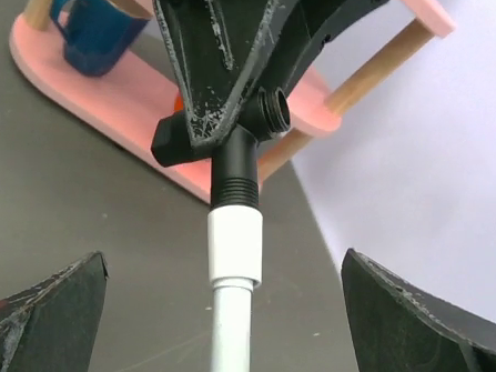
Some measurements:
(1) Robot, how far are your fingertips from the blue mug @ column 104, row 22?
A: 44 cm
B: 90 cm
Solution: A
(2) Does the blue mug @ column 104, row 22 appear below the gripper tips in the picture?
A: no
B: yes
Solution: A
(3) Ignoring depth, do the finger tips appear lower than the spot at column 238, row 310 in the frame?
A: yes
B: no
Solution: B
